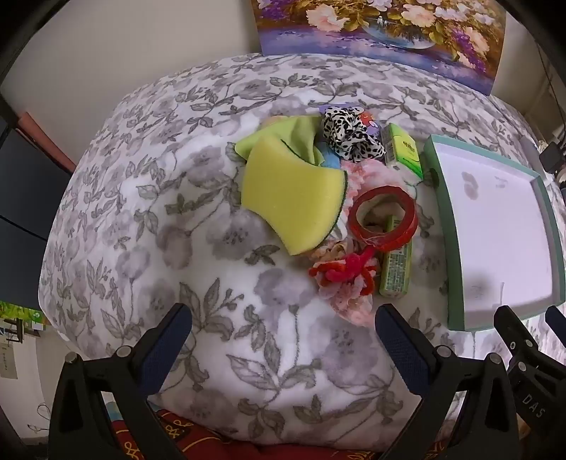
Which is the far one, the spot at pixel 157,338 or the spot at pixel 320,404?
the spot at pixel 320,404

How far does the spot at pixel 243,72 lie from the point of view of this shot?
around 0.35 m

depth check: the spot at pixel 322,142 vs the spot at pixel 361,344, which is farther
the spot at pixel 322,142

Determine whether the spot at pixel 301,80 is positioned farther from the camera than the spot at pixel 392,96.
yes

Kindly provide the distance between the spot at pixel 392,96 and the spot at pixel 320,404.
around 0.44 m

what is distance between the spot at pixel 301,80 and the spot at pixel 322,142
around 0.20 m

